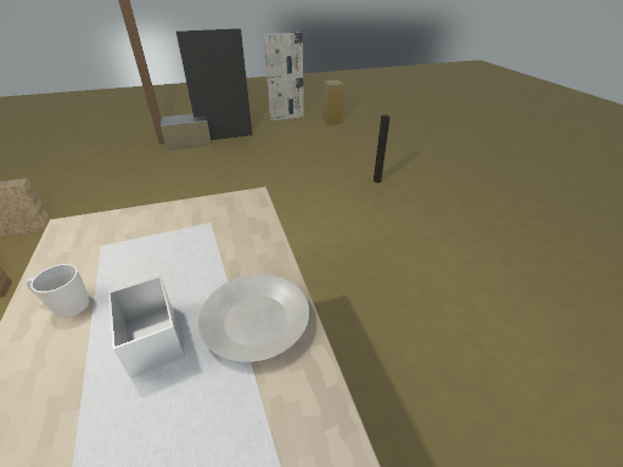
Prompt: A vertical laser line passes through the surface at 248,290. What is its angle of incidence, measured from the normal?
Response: ~23°

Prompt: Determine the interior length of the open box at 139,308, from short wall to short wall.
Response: ~12.6 cm

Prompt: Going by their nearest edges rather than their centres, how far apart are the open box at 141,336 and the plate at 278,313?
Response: ~3.5 cm

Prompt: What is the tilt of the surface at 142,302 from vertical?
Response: ~0°

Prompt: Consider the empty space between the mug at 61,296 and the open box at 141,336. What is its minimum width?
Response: ~9.6 cm

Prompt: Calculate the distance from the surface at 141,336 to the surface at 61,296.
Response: ~17.0 cm

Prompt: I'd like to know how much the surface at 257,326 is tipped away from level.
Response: ~0°

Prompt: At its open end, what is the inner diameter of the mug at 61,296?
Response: ~7.2 cm

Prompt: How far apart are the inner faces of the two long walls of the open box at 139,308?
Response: ~8.5 cm

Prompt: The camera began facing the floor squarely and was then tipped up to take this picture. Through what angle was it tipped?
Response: ~52°

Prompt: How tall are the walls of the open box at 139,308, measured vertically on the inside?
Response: ~8.4 cm

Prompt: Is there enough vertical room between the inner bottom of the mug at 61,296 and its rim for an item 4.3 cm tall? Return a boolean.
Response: true

